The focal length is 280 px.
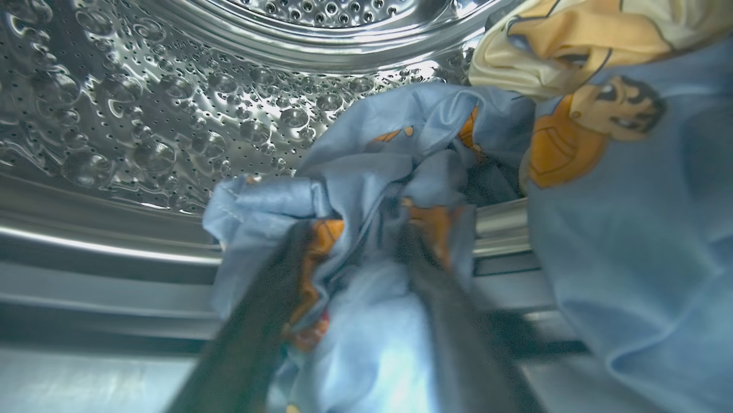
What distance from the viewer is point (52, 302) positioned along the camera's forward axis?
0.095 metres

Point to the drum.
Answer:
(143, 115)
